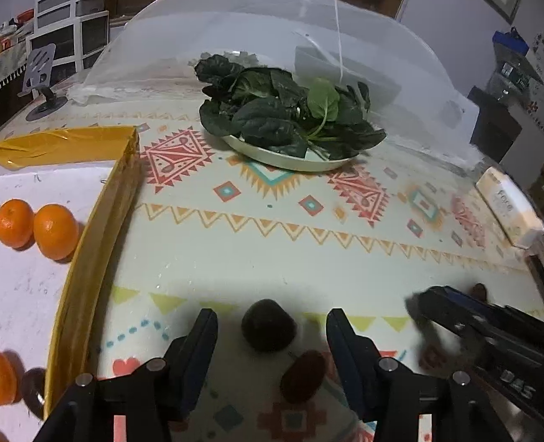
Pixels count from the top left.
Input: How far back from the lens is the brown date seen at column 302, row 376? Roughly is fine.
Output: roughly 11 centimetres
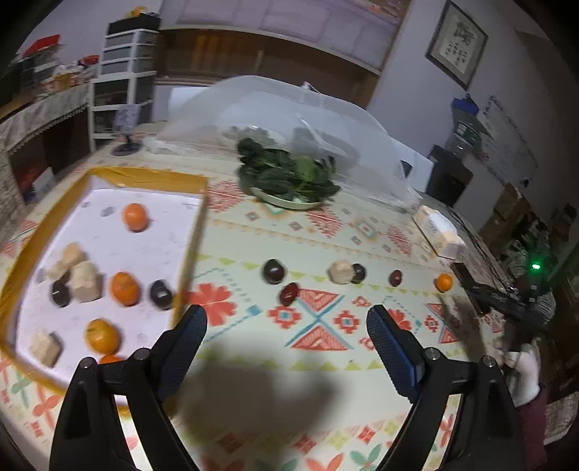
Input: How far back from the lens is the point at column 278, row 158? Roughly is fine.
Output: roughly 37 centimetres
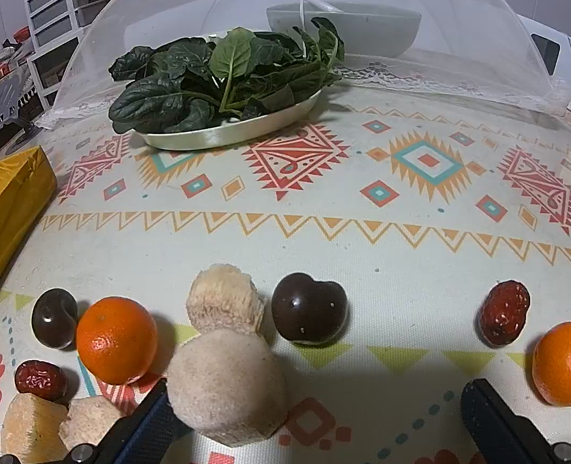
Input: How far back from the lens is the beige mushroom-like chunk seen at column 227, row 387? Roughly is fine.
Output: roughly 8 centimetres
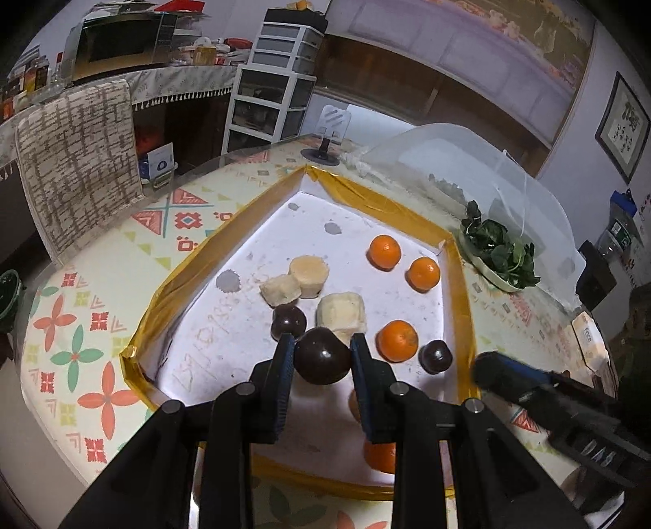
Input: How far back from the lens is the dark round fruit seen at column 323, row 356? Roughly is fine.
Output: roughly 12 centimetres
